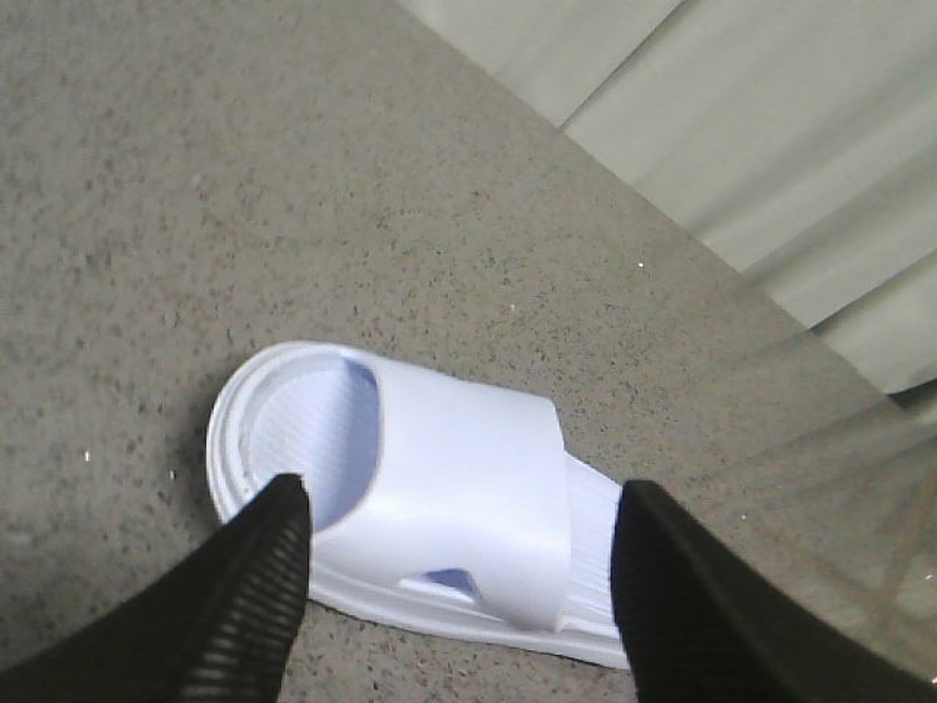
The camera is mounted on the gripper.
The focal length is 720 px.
the slipper at (460, 527) offset from the jaw tips along pointing direction:
10.4cm
gripper-frame in-plane end effector move to the slipper at (460, 527):
left: 0.1cm; down: 7.6cm
